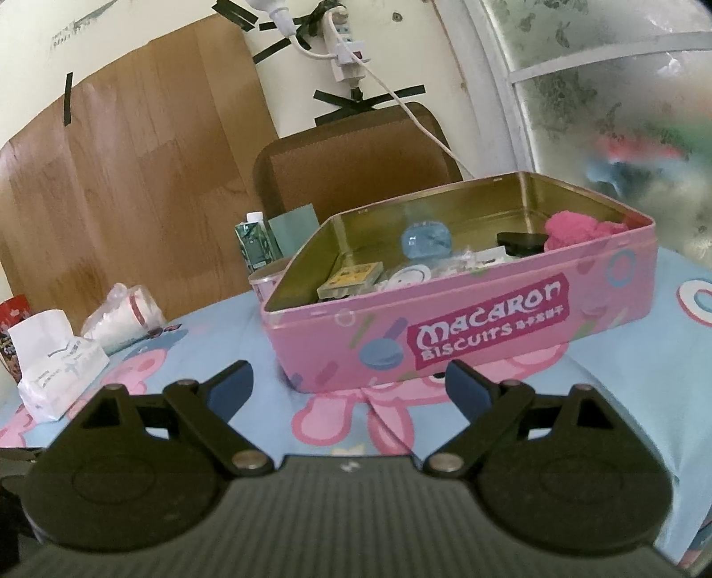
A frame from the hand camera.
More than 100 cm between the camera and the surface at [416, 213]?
No.
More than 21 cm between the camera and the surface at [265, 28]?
Yes.
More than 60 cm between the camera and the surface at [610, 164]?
No.
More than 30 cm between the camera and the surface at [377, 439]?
No.
